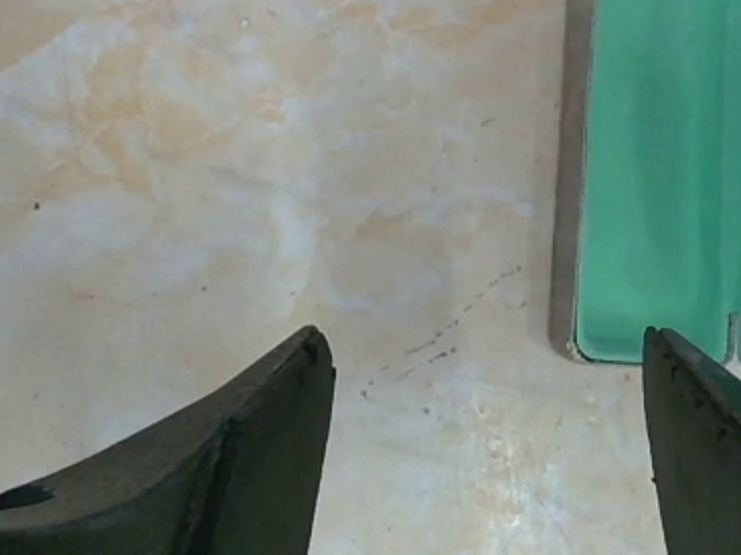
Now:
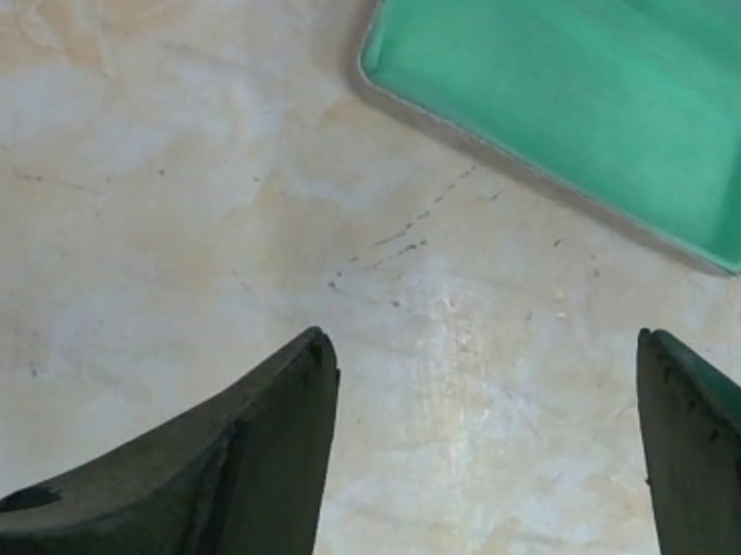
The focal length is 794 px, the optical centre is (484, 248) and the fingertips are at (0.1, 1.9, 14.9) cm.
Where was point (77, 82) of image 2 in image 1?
[129, 206]
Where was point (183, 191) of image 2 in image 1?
[223, 306]
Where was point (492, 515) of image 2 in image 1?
out of view
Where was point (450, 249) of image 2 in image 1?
[479, 356]
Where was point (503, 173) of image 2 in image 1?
[531, 281]
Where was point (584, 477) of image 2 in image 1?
out of view
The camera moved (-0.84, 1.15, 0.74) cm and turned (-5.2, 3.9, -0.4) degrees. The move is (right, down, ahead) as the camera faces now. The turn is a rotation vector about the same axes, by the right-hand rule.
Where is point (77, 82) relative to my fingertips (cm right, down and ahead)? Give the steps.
Match in image 1: (129, 206)
Lens distortion: small
Corrected for the turn = (129, 206) rotated by (5.2, -3.9, 0.4) degrees = (59, 128)
Shift in y = 128 − 82 = 46 px
Pixels from centre = 128 − 248 = -120 px
Depth = (focal length × move down − pixels from centre × move ahead) / shift = (794 × 1.15 − (-120) × 0.74) / 46 = (913.1 − (-88.8)) / 46 = 1001.9 / 46 = 21.8 cm
Right of the camera = (x − centre x) × depth / focal length = (77 − 484) × 21.8 / 794 = -11.2 cm
Down from the camera = (y − centre y) × depth / focal length = (82 − 248) × 21.8 / 794 = -4.6 cm
From the fingertips = (right, down, depth) − fingertips = (-11.2, -4.6, 21.8) − (0.1, 1.9, 14.9) = (-11.3, -6.5, 6.9) cm
Is that point where the fingertips would close? no
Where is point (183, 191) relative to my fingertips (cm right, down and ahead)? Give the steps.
Match in image 1: (223, 306)
Lens distortion: small
Corrected for the turn = (223, 306) rotated by (5.2, -3.9, 0.4) degrees = (162, 232)
Shift in y = 232 − 191 = 41 px
Pixels from centre = 232 − 248 = -16 px
Depth = (focal length × move down − pixels from centre × move ahead) / shift = (794 × 1.15 − (-16) × 0.74) / 41 = (913.1 − (-11.84)) / 41 = 924.94 / 41 = 22.6 cm
Right of the camera = (x − centre x) × depth / focal length = (183 − 484) × 22.6 / 794 = -8.6 cm
Down from the camera = (y − centre y) × depth / focal length = (191 − 248) × 22.6 / 794 = -1.6 cm
From the fingertips = (right, down, depth) − fingertips = (-8.6, -1.6, 22.6) − (0.1, 1.9, 14.9) = (-8.7, -3.5, 7.7) cm
Is that point where the fingertips would close? no
